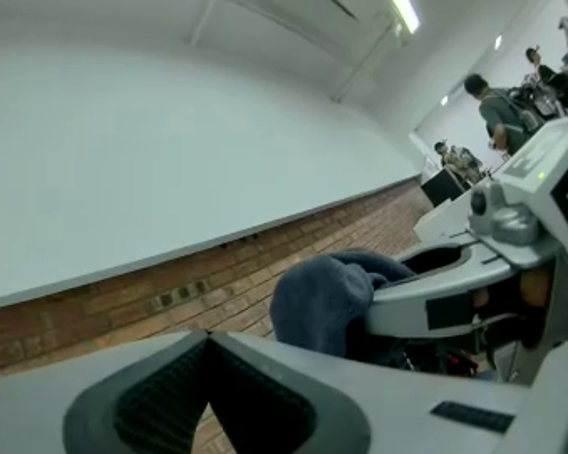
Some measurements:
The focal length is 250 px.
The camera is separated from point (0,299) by 0.350 m.
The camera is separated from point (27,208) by 0.480 m.
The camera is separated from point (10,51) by 0.627 m.
